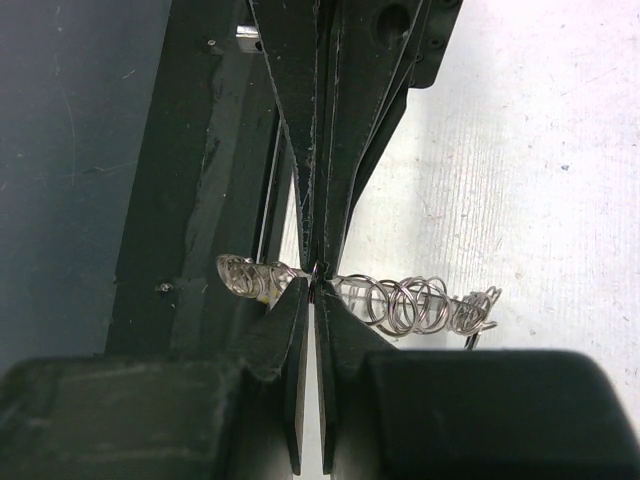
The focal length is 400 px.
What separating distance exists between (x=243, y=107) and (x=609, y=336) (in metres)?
0.355

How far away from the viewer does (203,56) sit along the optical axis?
15.34 inches

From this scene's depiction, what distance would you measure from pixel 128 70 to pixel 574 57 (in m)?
0.418

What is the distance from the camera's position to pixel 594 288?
0.290 meters

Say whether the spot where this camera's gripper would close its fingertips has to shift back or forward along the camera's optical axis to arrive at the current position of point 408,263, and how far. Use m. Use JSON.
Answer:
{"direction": "forward", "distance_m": 0.170}

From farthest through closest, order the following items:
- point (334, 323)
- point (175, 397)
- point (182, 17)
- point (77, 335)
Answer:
1. point (182, 17)
2. point (77, 335)
3. point (334, 323)
4. point (175, 397)

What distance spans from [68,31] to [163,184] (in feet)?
0.742

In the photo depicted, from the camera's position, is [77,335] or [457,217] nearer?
[457,217]

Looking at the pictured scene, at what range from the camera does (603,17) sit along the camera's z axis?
319mm

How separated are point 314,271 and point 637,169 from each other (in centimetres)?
30.1

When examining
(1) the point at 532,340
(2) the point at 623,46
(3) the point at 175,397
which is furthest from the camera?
(2) the point at 623,46

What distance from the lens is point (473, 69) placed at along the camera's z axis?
1.097ft

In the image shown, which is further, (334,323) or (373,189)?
(373,189)

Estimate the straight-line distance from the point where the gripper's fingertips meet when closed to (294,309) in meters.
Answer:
0.040

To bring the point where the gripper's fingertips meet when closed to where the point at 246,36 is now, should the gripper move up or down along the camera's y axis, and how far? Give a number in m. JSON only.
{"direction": "up", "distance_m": 0.096}

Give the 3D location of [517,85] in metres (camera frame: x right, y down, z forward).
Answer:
(0.166, -0.127, 0.325)

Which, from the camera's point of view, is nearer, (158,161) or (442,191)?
(442,191)

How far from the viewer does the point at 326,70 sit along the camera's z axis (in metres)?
0.102

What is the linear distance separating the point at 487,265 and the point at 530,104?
5.44 inches

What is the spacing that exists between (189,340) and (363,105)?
0.299m

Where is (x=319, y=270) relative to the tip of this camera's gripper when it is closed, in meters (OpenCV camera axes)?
(0.003, -0.008, -0.016)

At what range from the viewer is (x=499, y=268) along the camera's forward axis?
305 millimetres

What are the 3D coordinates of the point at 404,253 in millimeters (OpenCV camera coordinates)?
(71, 12, 321)

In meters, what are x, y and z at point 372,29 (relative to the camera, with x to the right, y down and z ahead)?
(0.013, -0.051, 0.096)

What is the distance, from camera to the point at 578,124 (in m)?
0.310

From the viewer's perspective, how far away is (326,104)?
4.18 inches

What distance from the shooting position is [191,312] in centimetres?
35.0
